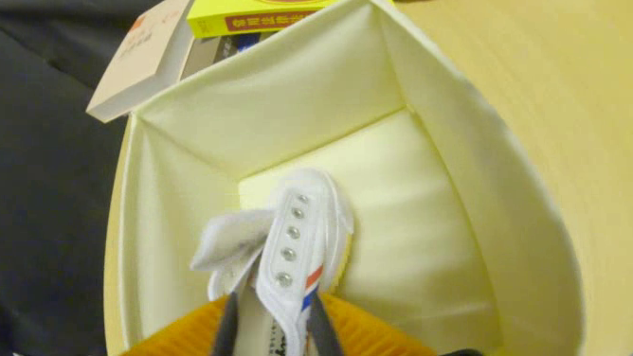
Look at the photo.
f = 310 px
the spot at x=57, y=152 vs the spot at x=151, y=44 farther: The spot at x=57, y=152.
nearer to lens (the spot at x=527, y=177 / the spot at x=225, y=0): The spot at x=527, y=177.
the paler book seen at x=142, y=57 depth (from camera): 339 mm.
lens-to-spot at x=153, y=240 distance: 163 mm.
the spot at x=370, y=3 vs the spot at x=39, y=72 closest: The spot at x=370, y=3.
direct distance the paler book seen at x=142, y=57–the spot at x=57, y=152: 540 mm.
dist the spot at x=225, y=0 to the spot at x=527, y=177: 404 mm.
